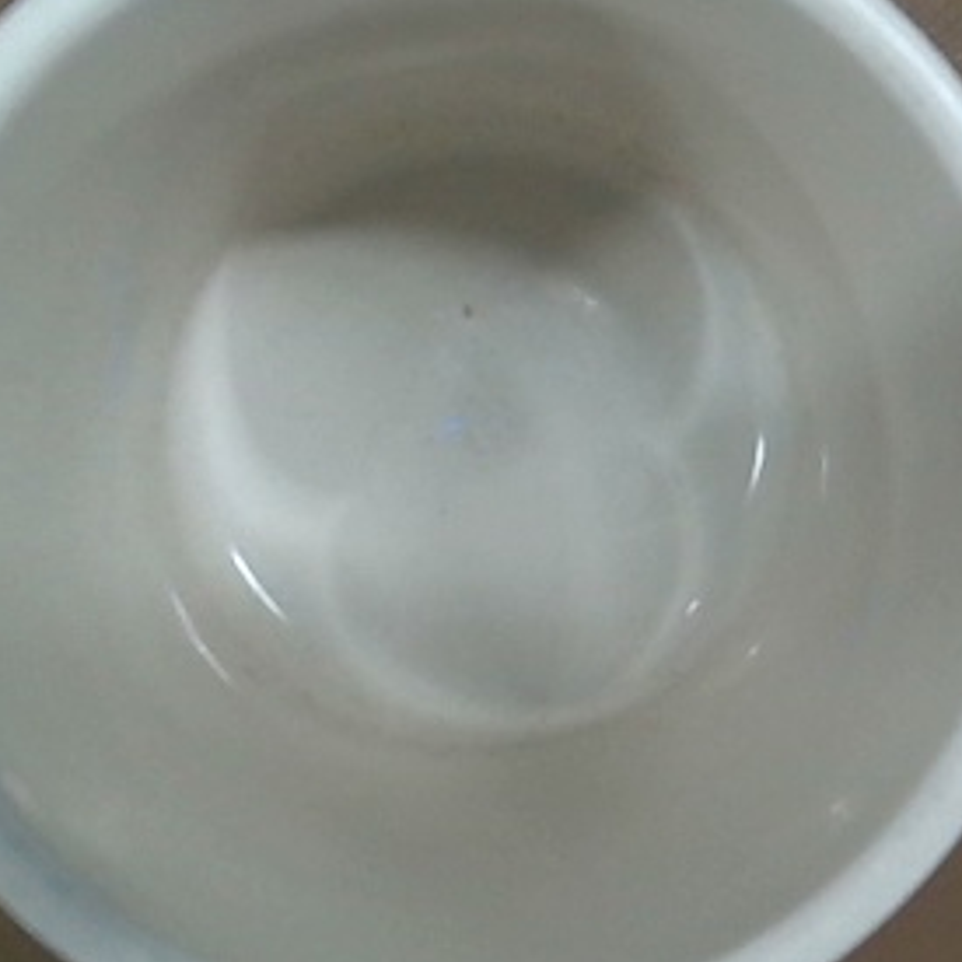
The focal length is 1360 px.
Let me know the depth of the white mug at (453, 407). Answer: Around 175 millimeters.
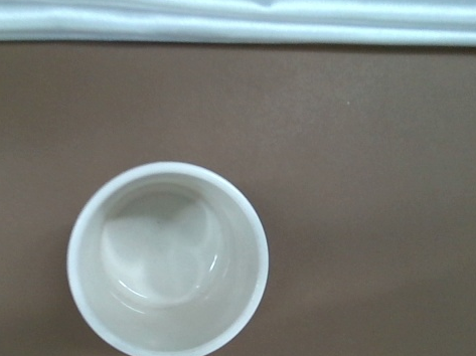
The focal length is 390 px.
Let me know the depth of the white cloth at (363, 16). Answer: Around 263 millimeters.
